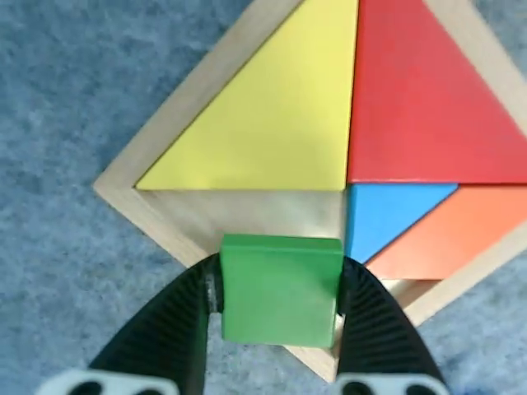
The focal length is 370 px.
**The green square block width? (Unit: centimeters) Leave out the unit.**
3.5

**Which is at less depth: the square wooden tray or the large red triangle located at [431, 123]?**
large red triangle

